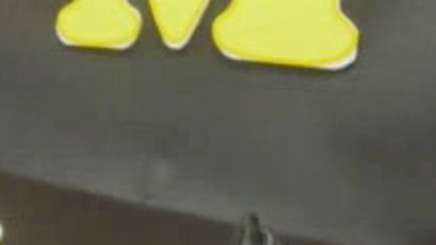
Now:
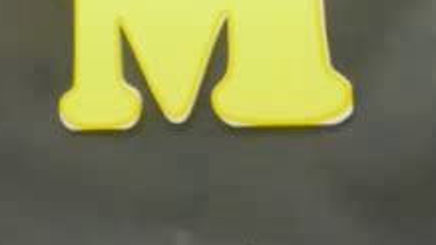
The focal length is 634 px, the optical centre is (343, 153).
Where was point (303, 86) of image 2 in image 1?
[309, 27]
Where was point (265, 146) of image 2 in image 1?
[262, 83]
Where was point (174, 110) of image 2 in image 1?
[173, 36]
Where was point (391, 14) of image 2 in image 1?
out of view
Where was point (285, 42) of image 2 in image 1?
out of view
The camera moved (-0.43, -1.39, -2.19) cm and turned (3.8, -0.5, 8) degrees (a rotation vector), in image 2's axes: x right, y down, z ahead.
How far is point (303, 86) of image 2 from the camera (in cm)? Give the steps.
Match in image 1: (309, 27)
Lens distortion: too large to triangulate
Estimated depth ≈ 62.8 cm
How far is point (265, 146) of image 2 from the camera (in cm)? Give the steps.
Match in image 1: (262, 83)
Lens distortion: too large to triangulate
Estimated depth ≈ 64.0 cm
